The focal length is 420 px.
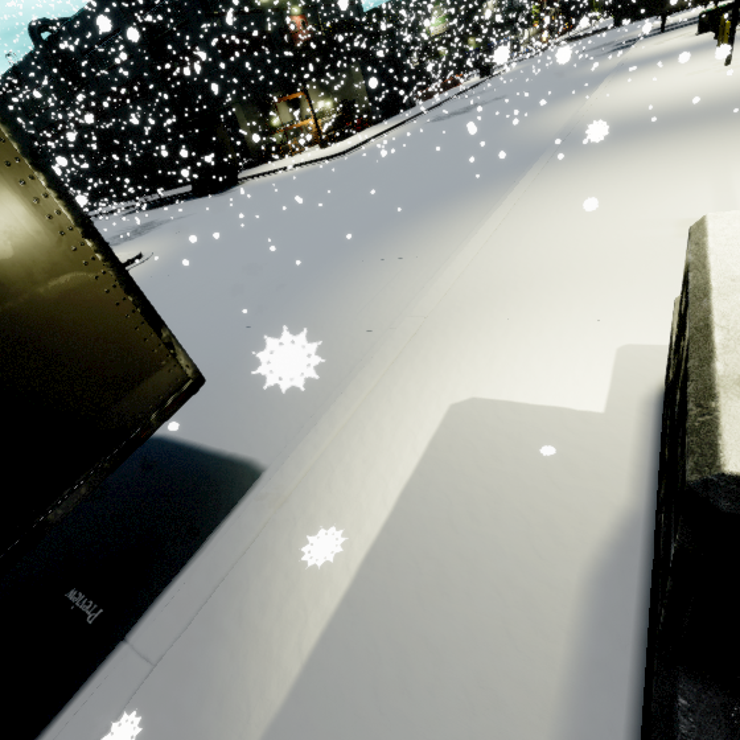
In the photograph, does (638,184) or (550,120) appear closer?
(638,184)

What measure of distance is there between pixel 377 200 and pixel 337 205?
6.24 ft

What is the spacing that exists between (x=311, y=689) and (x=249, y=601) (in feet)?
2.94

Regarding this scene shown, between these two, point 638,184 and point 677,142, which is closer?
point 638,184

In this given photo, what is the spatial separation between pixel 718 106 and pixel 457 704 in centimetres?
1549

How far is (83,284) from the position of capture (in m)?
3.25

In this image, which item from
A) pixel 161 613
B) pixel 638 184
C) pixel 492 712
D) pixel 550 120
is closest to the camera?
pixel 492 712

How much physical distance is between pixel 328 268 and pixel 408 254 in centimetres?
207

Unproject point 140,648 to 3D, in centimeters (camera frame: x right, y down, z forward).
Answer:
(-177, 216, 330)

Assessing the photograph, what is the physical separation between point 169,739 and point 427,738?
1.70m

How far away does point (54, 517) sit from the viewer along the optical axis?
3182mm

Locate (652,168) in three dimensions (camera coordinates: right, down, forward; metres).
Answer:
(5.96, -4.25, 8.83)

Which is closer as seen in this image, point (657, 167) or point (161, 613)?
point (161, 613)

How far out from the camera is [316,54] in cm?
4330

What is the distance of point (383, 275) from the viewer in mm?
8977

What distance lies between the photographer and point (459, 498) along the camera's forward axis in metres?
3.56

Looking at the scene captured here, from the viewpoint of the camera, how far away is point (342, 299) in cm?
858

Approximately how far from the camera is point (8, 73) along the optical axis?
47396 mm

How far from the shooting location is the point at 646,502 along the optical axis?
10.1ft

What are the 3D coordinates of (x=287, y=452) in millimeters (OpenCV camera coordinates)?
(-976, 985, 5037)

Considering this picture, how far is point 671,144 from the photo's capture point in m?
9.75

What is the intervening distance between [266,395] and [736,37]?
2896 centimetres

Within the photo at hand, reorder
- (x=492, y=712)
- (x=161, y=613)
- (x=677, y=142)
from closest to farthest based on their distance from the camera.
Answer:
(x=492, y=712) → (x=161, y=613) → (x=677, y=142)
